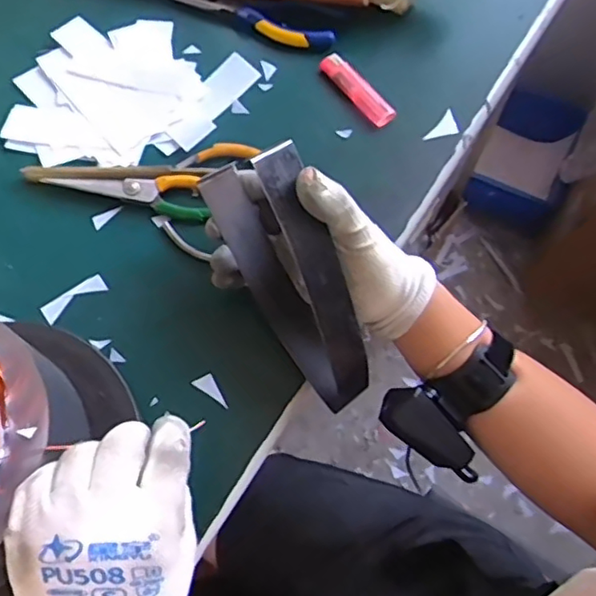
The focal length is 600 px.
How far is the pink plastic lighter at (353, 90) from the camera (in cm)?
50.5
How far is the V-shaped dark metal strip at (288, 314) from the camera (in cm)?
38.2
